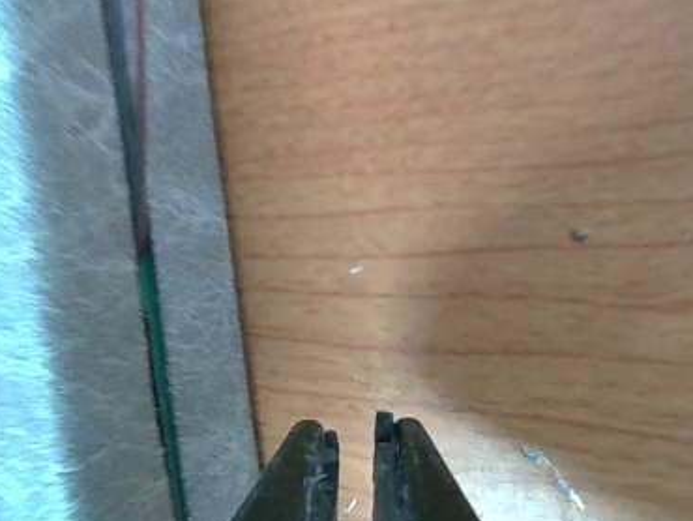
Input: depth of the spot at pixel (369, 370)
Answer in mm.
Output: 114mm
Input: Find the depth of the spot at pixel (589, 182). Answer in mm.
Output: 94mm
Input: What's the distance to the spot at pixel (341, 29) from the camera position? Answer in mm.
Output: 108mm
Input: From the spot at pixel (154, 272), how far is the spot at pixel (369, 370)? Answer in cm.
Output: 3.6cm
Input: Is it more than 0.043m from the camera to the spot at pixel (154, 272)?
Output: yes
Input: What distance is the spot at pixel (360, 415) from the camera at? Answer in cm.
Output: 11.7cm
